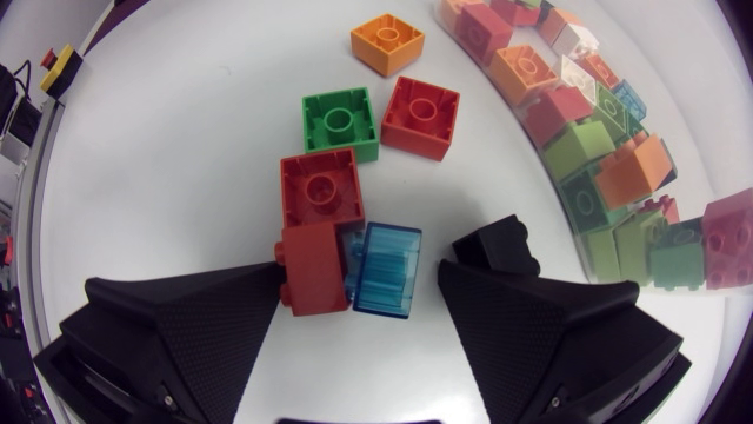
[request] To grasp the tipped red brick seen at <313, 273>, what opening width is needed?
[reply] Just about 0.8in.
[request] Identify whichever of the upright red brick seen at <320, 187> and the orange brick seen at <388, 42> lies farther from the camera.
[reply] The more distant is the orange brick.
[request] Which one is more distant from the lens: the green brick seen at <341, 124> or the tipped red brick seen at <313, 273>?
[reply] The farther one is the green brick.
